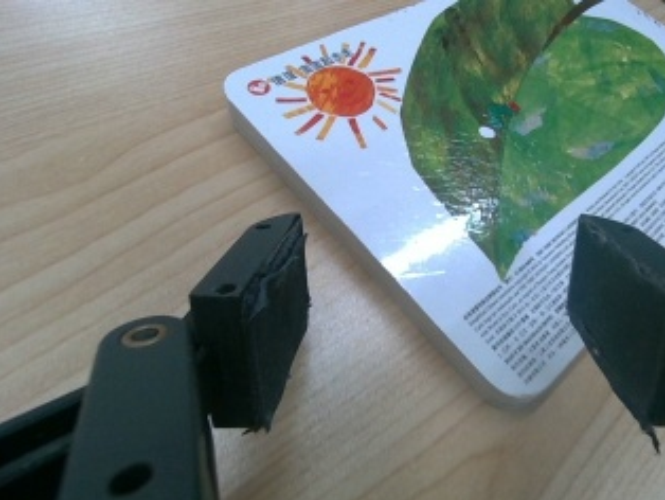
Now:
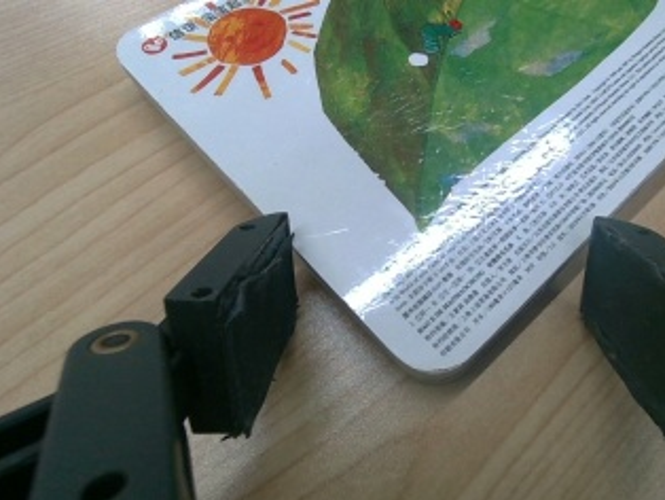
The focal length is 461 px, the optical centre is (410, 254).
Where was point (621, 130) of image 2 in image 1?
[647, 211]
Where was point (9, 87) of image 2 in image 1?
[107, 105]
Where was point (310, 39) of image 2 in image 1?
[395, 101]
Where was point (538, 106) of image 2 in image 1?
[584, 184]
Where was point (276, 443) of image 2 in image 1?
[377, 454]
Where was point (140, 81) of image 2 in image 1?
[247, 116]
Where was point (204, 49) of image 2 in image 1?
[304, 97]
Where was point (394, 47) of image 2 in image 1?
[467, 119]
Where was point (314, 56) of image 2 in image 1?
[400, 116]
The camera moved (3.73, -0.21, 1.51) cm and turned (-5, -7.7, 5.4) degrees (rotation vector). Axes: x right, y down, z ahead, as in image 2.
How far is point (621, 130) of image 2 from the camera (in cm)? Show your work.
Same point in image 1: (647, 211)
Lens distortion: small
Corrected for the turn = (647, 211) rotated by (5, 7.7, -5.4) degrees = (728, 137)
Shift in x = 728 - 621 = 107 px
Pixels from centre = 728 - 410 = 318 px
Depth = (focal length * move right - pixels from centre * move ahead) / shift = (461 * 3.73 - 318 * 1.51) / 107 = (1719.53 - 480.18) / 107 = 1239.35 / 107 = 11.6 cm
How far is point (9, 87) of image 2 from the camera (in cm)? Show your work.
Same point in image 1: (107, 105)
Lens distortion: small
Corrected for the turn = (107, 105) rotated by (5, 7.7, -5.4) degrees = (168, 98)
Shift in x = 168 - 9 = 159 px
Pixels from centre = 168 - 410 = -242 px
Depth = (focal length * move right - pixels from centre * move ahead) / shift = (461 * 3.73 - (-242) * 1.51) / 159 = (1719.53 - (-365.42)) / 159 = 2084.95 / 159 = 13.1 cm
